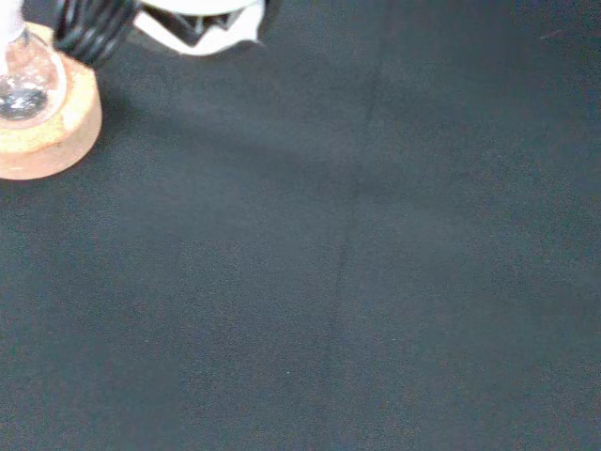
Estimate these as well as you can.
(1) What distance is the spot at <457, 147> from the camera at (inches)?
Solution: 14.9in
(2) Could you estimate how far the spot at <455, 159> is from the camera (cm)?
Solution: 37.5cm
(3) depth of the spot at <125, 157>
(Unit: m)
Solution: 0.319m
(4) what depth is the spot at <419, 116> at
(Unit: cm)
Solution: 38.1cm
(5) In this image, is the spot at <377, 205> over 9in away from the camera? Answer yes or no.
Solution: yes
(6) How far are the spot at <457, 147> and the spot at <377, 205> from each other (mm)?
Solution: 76mm
